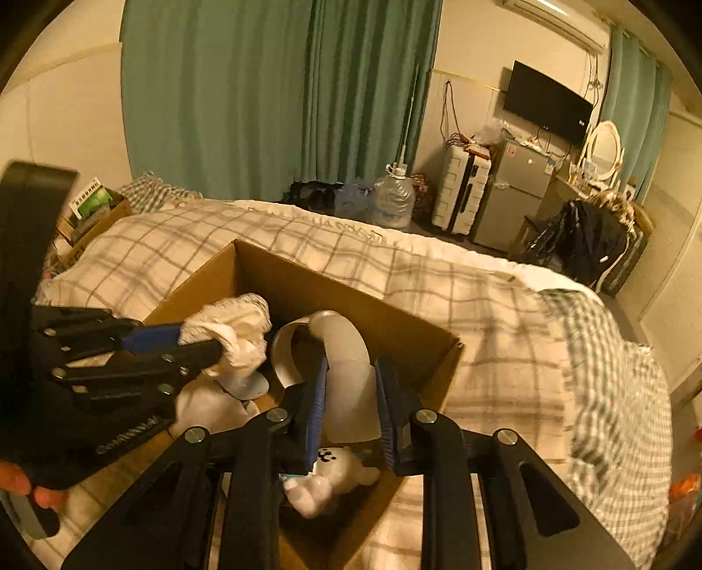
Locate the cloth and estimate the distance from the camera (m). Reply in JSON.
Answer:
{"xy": [237, 329], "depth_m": 0.166}

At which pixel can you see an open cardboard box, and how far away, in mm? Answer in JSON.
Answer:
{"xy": [421, 333], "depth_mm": 192}

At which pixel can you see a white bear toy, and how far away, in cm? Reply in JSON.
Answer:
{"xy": [334, 478], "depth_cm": 15.0}

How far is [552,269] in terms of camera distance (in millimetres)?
1065

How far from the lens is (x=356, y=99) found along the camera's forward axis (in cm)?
167.6

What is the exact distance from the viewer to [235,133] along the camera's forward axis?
44.73 inches

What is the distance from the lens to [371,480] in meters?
0.158

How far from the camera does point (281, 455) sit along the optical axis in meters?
0.064

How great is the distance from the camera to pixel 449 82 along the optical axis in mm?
1409

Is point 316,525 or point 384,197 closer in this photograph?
point 316,525

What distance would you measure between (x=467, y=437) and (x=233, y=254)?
240mm

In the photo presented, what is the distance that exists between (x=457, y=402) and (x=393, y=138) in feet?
6.892

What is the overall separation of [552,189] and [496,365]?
2.034 m

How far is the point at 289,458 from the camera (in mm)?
63

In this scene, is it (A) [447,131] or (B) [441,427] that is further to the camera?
(A) [447,131]

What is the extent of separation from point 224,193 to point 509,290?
4.467 ft

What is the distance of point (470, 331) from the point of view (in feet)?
0.933

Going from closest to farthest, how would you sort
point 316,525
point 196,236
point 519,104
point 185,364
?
point 185,364 → point 316,525 → point 196,236 → point 519,104

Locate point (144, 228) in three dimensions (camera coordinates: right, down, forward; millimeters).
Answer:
(-309, -99, 309)

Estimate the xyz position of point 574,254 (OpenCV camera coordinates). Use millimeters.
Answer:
(1020, -182, 914)
